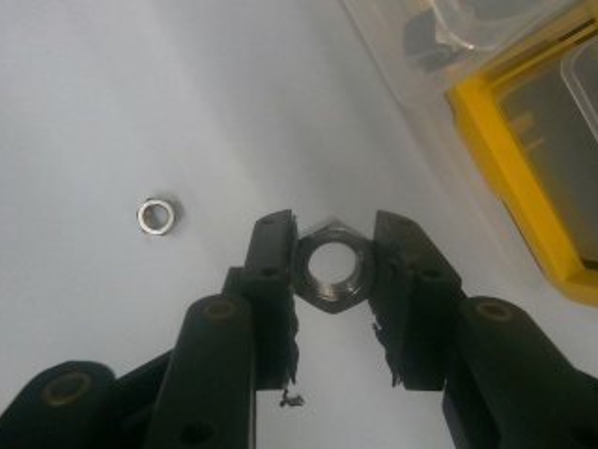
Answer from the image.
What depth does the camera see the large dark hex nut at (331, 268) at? 24.4 cm
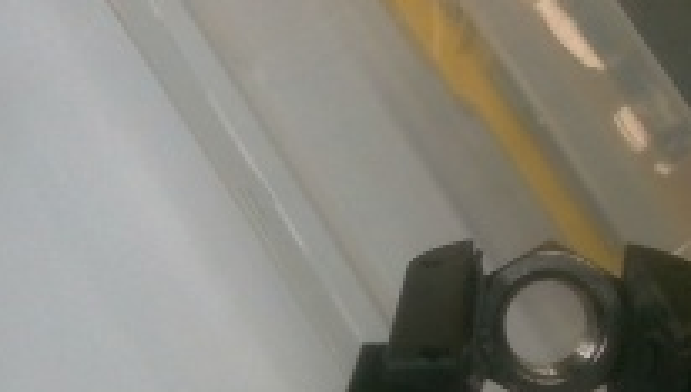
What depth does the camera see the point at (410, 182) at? 33.2 cm
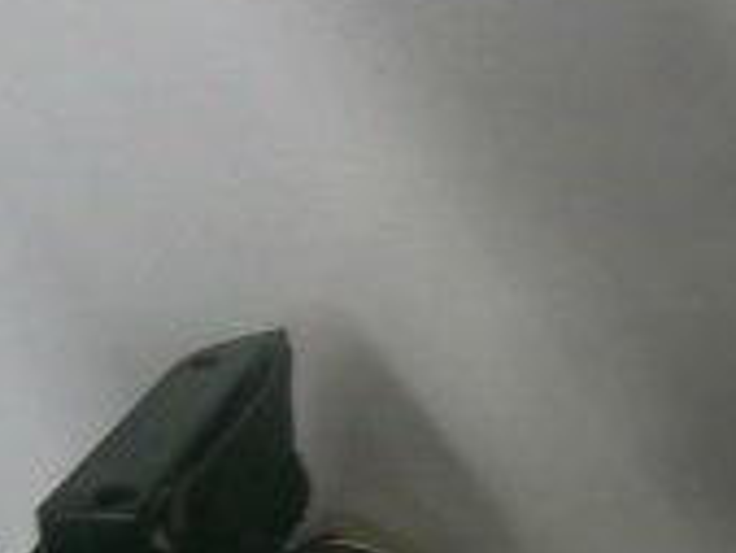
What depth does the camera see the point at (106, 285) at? 11.8 cm
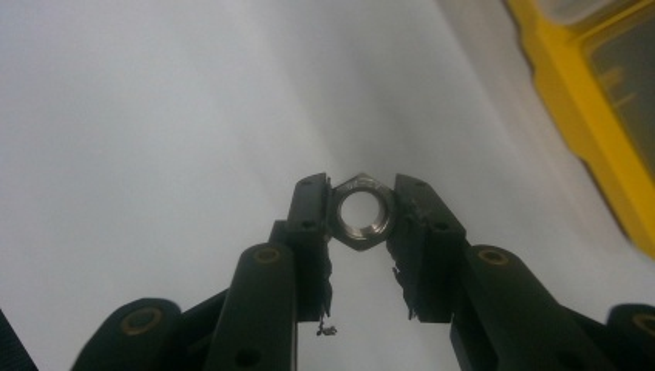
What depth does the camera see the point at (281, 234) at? 8.4 cm
